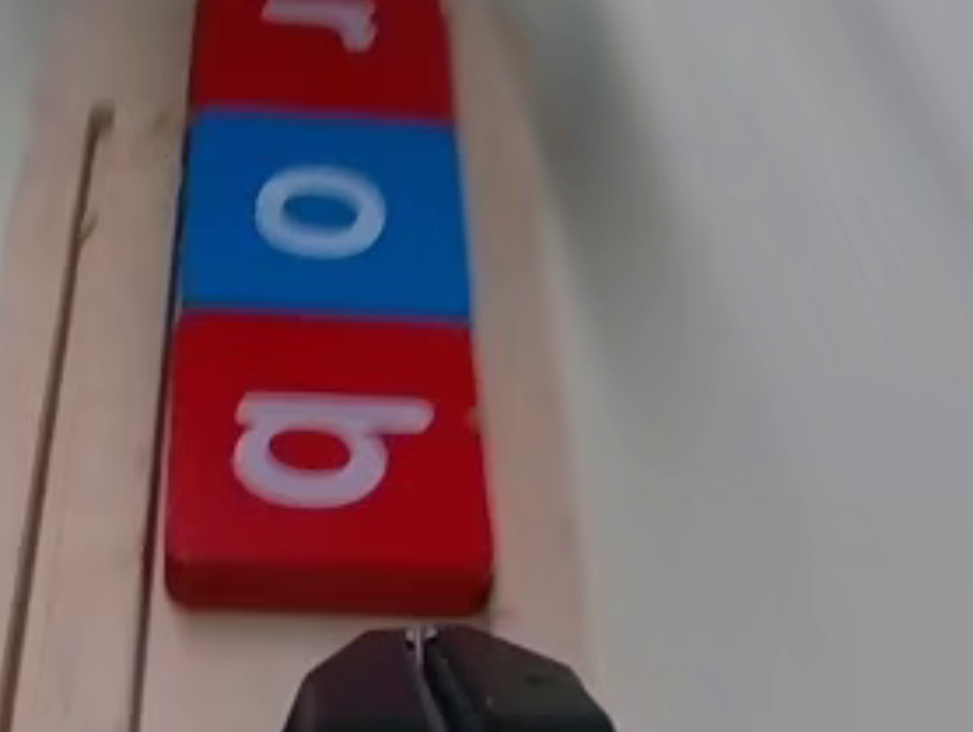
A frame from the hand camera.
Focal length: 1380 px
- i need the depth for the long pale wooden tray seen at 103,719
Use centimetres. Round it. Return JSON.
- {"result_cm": 13}
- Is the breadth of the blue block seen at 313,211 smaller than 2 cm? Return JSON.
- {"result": false}
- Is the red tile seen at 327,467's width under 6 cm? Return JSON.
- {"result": true}
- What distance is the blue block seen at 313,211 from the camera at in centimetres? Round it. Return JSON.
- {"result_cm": 15}
